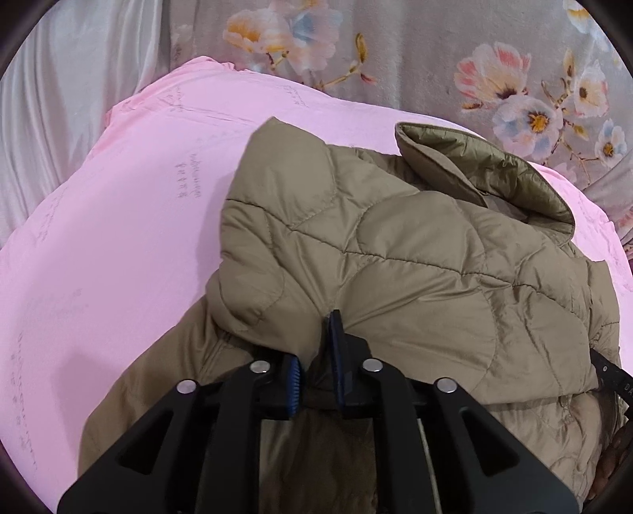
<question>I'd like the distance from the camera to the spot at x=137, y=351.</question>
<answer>10.6 cm.</answer>
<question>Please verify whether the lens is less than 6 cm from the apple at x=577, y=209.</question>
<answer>I can't tell, because I don't see any apple.</answer>
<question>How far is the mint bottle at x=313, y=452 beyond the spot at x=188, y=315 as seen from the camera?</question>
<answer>I don't see a mint bottle.</answer>
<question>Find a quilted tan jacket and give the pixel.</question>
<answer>x=396, y=257</answer>
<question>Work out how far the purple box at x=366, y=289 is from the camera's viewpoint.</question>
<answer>This photo doesn't show any purple box.</answer>
